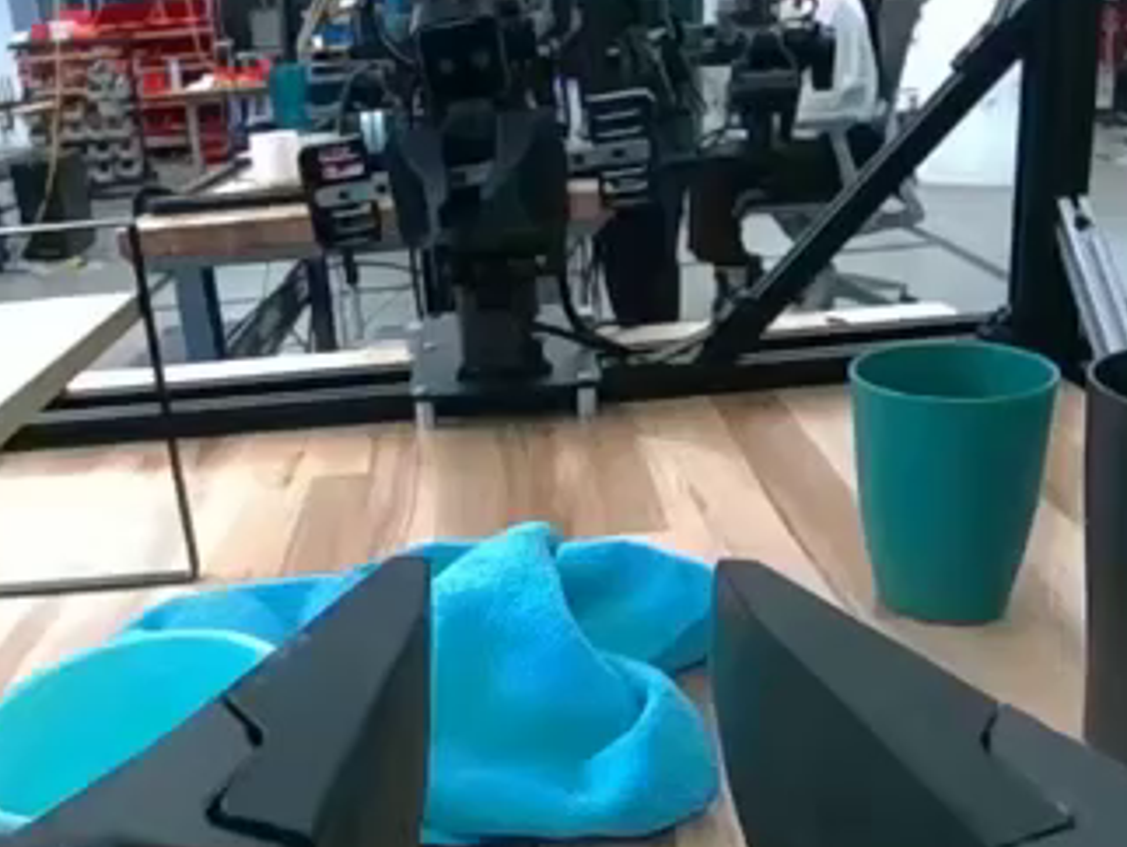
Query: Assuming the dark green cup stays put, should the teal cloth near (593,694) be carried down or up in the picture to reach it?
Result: up
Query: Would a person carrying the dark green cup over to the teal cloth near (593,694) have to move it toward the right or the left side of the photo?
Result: left
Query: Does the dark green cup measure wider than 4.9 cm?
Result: yes
